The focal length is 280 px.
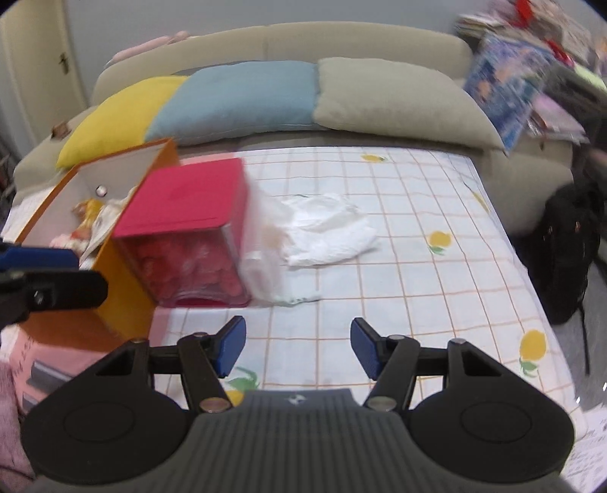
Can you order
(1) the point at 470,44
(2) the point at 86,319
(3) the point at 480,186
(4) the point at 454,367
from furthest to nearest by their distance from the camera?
(1) the point at 470,44 > (3) the point at 480,186 > (2) the point at 86,319 > (4) the point at 454,367

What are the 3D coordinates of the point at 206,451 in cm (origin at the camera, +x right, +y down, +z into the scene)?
(-1.6, 3.4, 3.8)

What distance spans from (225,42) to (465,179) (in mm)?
1126

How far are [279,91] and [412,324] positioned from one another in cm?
55.0

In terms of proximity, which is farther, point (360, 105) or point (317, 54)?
point (317, 54)

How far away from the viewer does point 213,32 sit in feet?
3.333

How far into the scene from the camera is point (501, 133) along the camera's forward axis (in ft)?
1.823

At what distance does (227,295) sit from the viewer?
11.32 inches

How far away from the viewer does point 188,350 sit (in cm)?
8.3

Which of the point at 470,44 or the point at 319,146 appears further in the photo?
the point at 470,44

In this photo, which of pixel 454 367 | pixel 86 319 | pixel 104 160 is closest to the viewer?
pixel 454 367

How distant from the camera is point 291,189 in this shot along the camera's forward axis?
44.2cm

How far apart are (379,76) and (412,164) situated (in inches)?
11.06

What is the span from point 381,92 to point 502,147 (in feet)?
1.014

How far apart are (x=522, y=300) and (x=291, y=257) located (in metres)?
0.296

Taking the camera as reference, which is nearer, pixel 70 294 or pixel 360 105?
pixel 70 294

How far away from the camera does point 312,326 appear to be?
0.917 ft

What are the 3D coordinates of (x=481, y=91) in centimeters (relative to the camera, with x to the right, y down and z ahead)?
(52.0, -46.9, 58.5)

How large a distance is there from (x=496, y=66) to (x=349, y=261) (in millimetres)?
744

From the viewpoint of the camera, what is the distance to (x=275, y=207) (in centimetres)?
34.9

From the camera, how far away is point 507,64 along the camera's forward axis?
0.470m

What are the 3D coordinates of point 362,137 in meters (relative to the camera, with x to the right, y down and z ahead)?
(0.136, -0.255, 0.563)

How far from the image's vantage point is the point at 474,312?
0.270 metres
